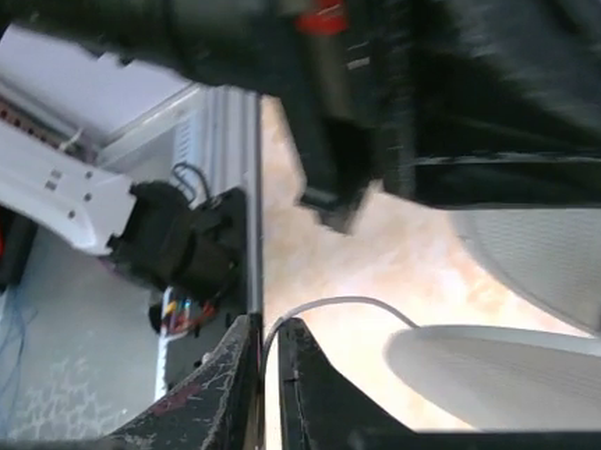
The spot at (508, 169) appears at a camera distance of 15.7 cm.
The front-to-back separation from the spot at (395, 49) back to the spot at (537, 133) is 2.9 cm.
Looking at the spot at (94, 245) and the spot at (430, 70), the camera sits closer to the spot at (430, 70).
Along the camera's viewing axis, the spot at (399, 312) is 48.0 cm out.
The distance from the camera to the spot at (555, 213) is 18.4 cm.
